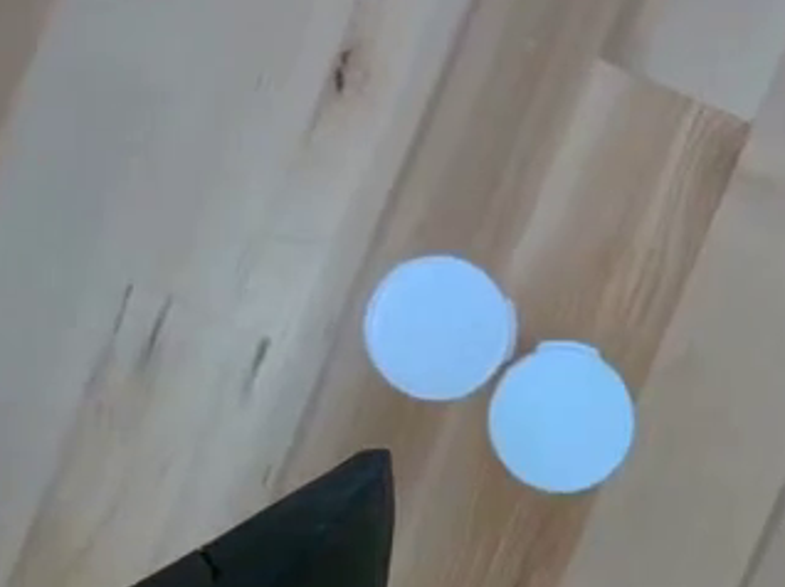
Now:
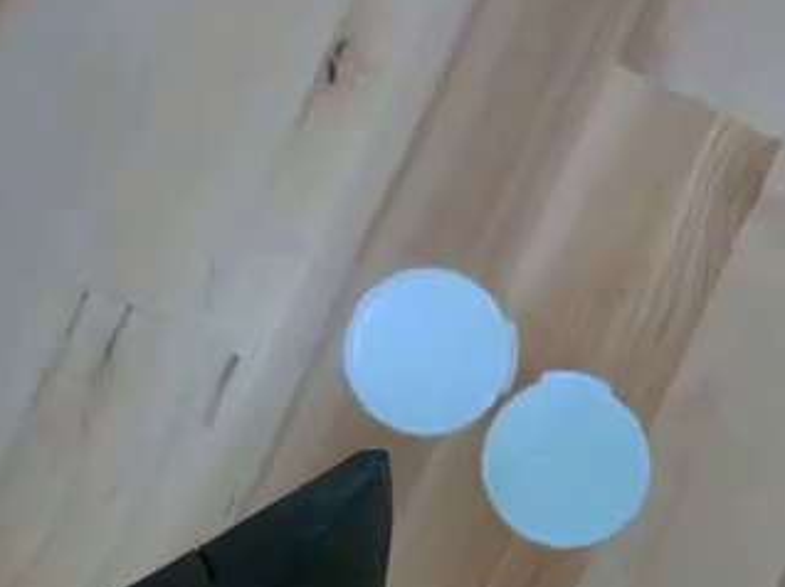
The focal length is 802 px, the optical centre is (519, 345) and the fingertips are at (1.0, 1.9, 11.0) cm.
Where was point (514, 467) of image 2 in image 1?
[517, 426]
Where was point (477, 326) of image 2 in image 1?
[480, 306]
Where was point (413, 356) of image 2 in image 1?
[426, 335]
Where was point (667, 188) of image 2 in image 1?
[649, 171]
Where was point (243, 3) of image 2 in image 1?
[254, 21]
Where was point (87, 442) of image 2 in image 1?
[138, 423]
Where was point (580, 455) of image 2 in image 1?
[573, 412]
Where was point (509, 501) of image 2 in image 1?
[514, 456]
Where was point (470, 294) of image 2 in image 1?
[473, 278]
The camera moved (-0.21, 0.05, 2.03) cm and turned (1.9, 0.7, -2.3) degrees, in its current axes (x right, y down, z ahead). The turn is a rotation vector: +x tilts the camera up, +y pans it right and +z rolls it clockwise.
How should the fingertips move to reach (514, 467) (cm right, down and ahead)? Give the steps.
In image 1: (517, 426)
Lens distortion: small
With the camera's turn undone = (517, 426) rotated by (-1.9, -0.7, 2.3) degrees = (503, 453)
Shift in y = 453 - 467 = -14 px
Pixels from centre = 453 - 345 = 108 px
Depth = (focal length · move down - pixels from centre · move ahead) / shift = (802 · 0.05 - 108 · 2.03) / (-14) = (40.1 - 219.24) / (-14) = -179.14 / (-14) = 12.8 cm
Right of the camera = (x - centre x) · depth / focal length = (514 - 519) · 12.8 / 802 = -0.1 cm
Down from the camera = (y - centre y) · depth / focal length = (467 - 345) · 12.8 / 802 = 1.9 cm
Offset = (right, down, depth) - fingertips = (-0.1, 1.9, 12.8) - (1.0, 1.9, 11.0) = (-1.1, 0.0, 1.8) cm
If I closed now, would that point be between the fingertips? no
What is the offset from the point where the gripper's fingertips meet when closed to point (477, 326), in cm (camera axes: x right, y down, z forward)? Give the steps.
In image 1: (480, 306)
Lens distortion: small
With the camera's turn undone = (480, 306) rotated by (-1.9, -0.7, 2.3) degrees = (471, 331)
Shift in x = 471 - 477 = -6 px, too small to triangulate
Estimated depth ≈ 12.5 cm
Right of the camera = (x - centre x) · depth / focal length = (477 - 519) · 12.5 / 802 = -0.7 cm
Down from the camera = (y - centre y) · depth / focal length = (326 - 345) · 12.5 / 802 = -0.3 cm
Offset = (right, down, depth) - fingertips = (-0.7, -0.3, 12.5) - (1.0, 1.9, 11.0) = (-1.7, -2.2, 1.5) cm
If I closed now, would that point be between the fingertips? no
